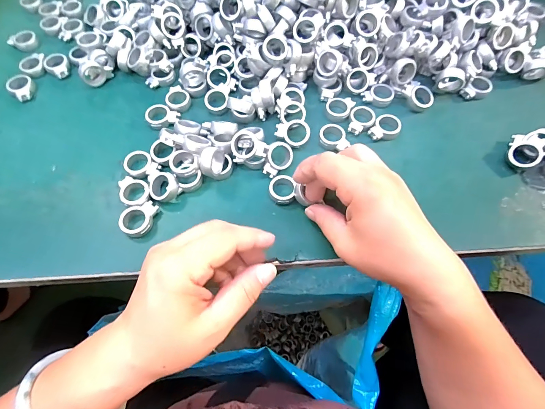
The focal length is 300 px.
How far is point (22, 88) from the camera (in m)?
0.326
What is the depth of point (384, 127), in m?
0.298
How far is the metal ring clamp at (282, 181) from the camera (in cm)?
27.3
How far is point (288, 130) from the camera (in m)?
0.292
